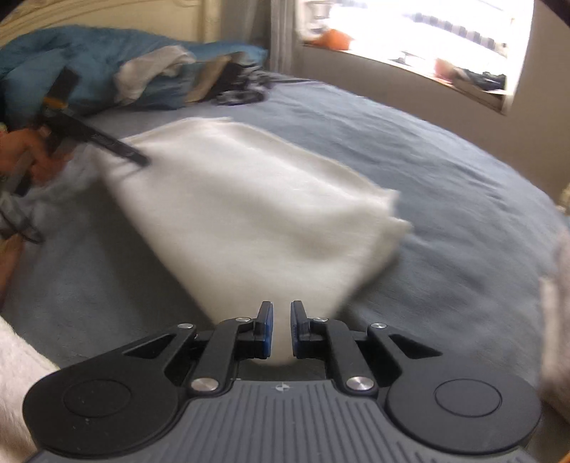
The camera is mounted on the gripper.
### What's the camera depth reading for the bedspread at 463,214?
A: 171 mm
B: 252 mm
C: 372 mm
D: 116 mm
C: 372 mm

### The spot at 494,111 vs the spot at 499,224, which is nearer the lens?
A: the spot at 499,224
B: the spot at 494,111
A: the spot at 499,224

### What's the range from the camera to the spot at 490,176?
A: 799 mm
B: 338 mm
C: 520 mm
C: 520 mm

